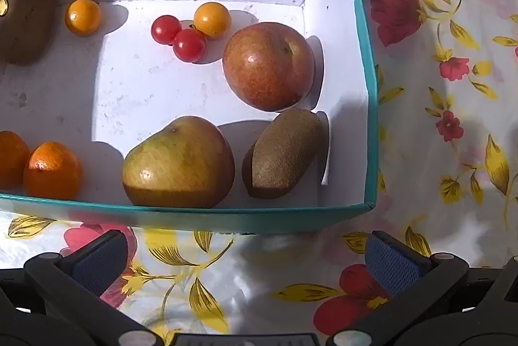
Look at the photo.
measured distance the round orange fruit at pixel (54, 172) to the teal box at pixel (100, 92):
0.084 m
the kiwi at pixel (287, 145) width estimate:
0.037 m
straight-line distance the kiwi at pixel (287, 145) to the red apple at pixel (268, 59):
0.059 m
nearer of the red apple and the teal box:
the red apple
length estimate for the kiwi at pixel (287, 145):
0.068 m
